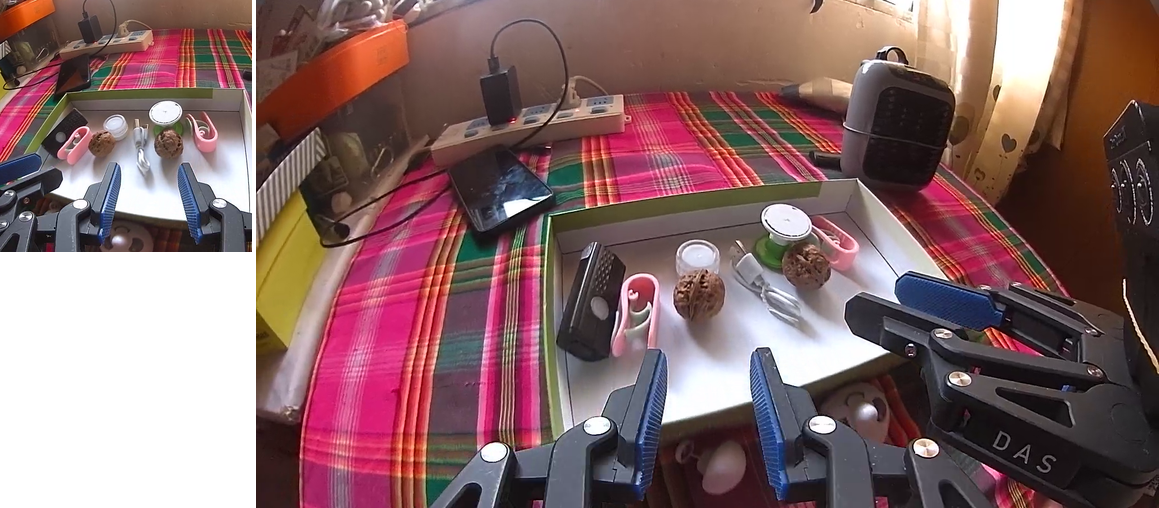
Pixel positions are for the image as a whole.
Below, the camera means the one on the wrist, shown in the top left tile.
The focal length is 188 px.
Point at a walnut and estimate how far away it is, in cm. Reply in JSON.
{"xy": [101, 143], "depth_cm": 19.1}
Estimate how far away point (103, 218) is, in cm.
7.3
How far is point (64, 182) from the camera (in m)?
0.189
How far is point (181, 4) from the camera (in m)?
0.446
